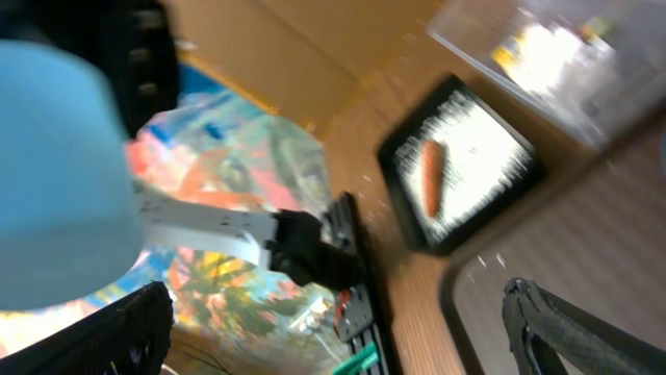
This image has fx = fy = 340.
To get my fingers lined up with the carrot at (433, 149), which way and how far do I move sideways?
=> With respect to the gripper tips, the lateral displacement of the carrot is 15.1 centimeters to the right.
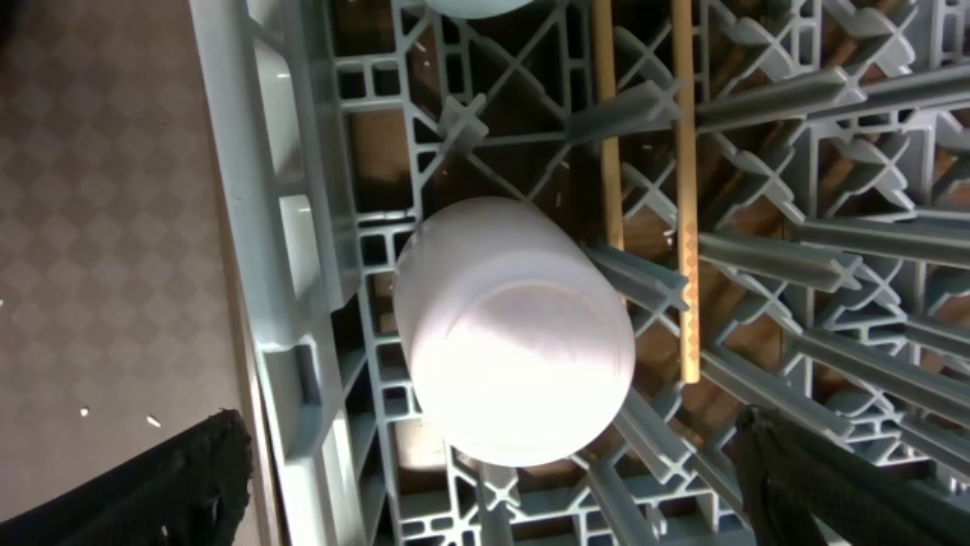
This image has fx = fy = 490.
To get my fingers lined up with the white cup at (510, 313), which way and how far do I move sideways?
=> With respect to the gripper tips, the lateral displacement of the white cup at (510, 313) is 0.7 centimeters to the right.
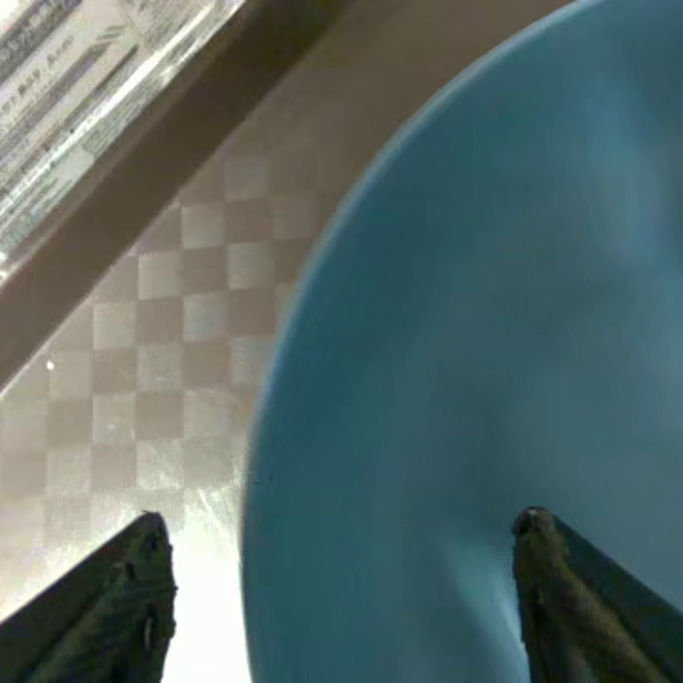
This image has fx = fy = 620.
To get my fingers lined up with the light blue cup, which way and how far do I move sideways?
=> With respect to the gripper tips, the lateral displacement of the light blue cup is 6.4 centimeters to the right.
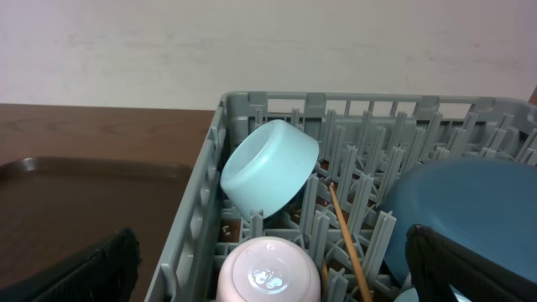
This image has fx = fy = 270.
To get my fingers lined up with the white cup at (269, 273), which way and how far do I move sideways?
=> With respect to the gripper tips, the lateral displacement of the white cup at (269, 273) is 0.2 centimeters to the right.
